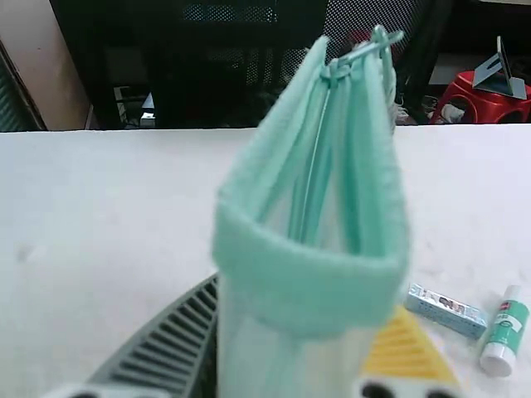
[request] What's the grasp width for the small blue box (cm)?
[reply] Roughly 2.0 cm.
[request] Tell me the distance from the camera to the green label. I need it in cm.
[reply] Roughly 26.4 cm.
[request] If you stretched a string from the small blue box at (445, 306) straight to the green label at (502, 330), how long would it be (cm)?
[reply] Roughly 3.8 cm.
